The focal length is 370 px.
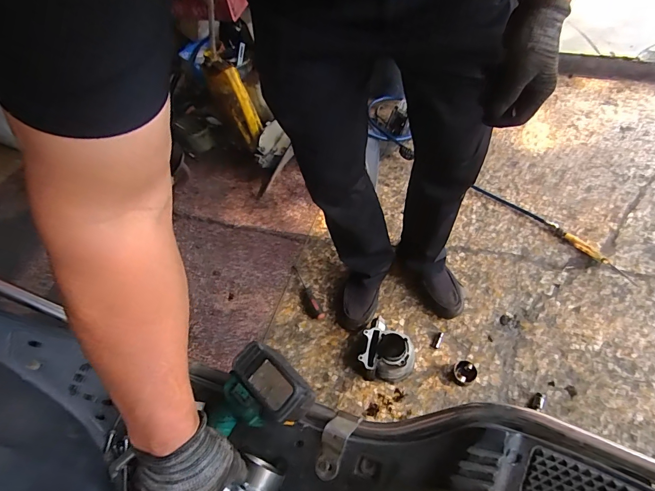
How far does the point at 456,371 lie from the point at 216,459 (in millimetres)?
624

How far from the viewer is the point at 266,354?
0.510 meters

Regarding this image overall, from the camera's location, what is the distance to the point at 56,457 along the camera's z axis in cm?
50.5

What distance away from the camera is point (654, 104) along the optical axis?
4.196 feet

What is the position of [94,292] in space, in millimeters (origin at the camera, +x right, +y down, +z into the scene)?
(-165, 34, 277)

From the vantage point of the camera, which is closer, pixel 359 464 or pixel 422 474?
pixel 422 474

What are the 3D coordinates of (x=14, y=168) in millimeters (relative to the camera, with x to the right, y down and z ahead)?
(-994, -245, 1261)

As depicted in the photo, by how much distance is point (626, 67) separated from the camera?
1365mm

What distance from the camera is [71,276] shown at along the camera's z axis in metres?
0.270

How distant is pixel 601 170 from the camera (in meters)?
1.128

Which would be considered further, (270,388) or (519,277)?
(519,277)

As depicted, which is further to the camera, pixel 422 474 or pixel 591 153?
pixel 591 153

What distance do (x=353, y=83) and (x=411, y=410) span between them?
0.678 meters

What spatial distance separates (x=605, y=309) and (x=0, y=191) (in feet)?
5.818

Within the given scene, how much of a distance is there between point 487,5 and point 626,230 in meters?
0.882

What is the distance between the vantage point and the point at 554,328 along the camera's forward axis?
2.838 feet

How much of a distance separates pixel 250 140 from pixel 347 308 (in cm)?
71.2

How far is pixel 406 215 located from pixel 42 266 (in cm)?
97.3

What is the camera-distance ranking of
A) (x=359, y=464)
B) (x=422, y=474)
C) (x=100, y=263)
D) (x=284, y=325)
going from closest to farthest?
(x=100, y=263)
(x=422, y=474)
(x=359, y=464)
(x=284, y=325)

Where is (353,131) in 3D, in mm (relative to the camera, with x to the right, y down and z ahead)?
(45, -194, 623)

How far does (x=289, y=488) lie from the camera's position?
19.28 inches

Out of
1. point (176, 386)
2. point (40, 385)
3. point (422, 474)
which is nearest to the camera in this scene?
point (176, 386)

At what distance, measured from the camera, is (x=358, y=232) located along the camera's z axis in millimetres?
732
